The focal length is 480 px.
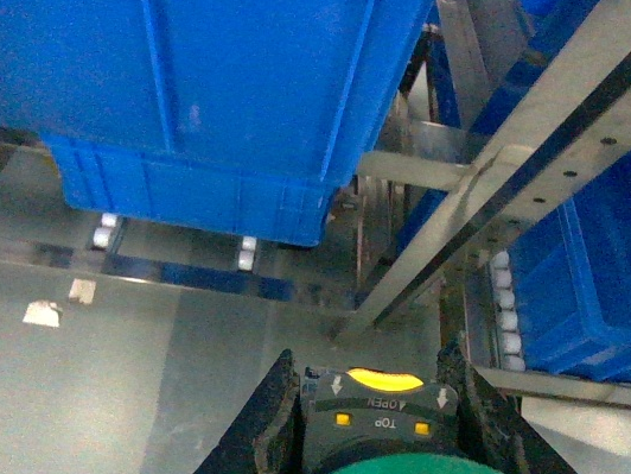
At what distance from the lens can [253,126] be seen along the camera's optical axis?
0.916ft

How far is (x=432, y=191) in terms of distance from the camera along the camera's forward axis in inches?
17.67

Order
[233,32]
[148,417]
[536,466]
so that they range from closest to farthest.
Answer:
[536,466]
[233,32]
[148,417]

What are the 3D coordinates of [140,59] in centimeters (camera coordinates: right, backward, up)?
(-8.7, -24.0, 8.8)

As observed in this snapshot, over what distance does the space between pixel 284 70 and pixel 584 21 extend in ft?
0.51

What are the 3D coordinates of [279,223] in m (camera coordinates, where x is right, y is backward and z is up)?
(-0.056, -0.747, 0.020)

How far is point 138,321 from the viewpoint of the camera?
0.92 meters

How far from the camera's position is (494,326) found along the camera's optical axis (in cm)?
68.7

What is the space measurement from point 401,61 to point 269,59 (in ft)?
0.23

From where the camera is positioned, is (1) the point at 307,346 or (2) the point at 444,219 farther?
(1) the point at 307,346

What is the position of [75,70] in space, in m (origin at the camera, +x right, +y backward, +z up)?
(-0.123, -0.249, 0.085)

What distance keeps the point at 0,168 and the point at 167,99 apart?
725mm

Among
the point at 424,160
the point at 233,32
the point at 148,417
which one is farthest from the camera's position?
the point at 148,417

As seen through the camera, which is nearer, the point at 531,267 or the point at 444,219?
the point at 444,219

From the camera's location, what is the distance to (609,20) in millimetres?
243

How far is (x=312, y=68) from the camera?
24.3 cm

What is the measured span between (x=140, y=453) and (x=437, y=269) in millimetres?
600

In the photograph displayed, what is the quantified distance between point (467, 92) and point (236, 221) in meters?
0.43

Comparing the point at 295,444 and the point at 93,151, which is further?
the point at 93,151

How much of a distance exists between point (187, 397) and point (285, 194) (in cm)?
44.3

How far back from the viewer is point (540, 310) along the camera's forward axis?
0.64m

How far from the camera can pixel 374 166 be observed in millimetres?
371

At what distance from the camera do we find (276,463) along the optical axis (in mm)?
70
